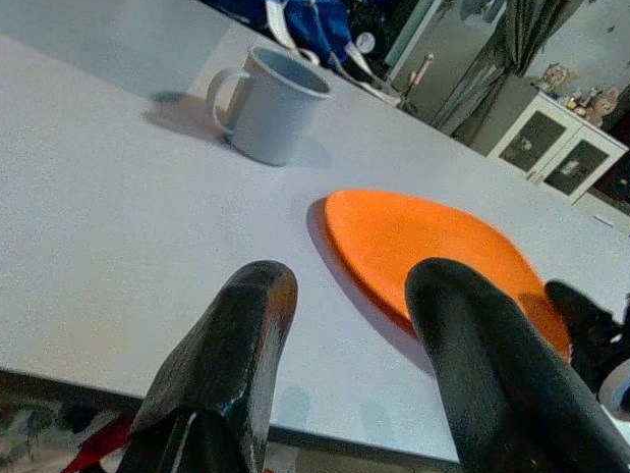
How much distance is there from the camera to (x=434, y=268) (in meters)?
0.094

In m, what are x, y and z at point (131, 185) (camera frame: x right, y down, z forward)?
(-0.124, -0.035, 0.283)

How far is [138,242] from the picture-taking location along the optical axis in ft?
0.808

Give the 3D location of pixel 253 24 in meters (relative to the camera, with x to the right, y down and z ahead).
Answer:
(-0.120, -0.415, 0.817)

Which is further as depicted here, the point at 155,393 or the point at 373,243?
the point at 373,243

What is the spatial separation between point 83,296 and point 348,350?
0.150 meters

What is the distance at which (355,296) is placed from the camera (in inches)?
11.82

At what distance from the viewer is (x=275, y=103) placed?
355 mm

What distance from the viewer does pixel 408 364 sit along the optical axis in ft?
0.894

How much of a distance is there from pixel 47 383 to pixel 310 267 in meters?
0.171

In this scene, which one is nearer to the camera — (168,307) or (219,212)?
(168,307)

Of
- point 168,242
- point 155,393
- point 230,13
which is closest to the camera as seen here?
point 155,393

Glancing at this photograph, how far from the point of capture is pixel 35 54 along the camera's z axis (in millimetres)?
346

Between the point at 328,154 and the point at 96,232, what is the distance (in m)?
0.288

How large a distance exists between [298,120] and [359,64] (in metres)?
0.645

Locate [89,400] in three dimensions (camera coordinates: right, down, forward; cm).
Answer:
(-9.9, 7.2, 18.2)

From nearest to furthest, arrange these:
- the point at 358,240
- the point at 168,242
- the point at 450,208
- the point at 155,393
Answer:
the point at 155,393
the point at 168,242
the point at 358,240
the point at 450,208

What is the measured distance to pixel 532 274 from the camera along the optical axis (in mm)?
442

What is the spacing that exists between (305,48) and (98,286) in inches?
31.05

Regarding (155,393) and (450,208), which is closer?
(155,393)

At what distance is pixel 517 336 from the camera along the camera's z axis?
0.066 meters

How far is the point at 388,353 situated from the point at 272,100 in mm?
226

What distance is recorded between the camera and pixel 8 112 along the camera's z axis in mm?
276
